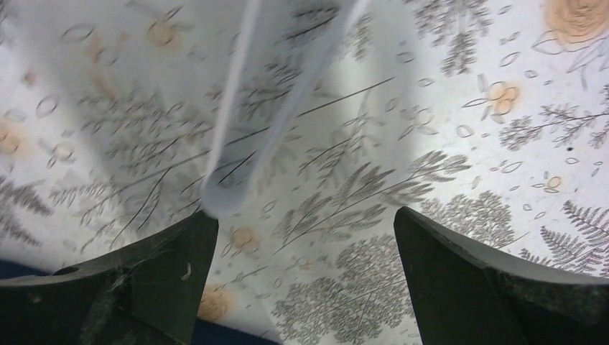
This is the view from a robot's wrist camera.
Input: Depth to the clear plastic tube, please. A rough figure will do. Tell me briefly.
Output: It's about 0.15 meters away.
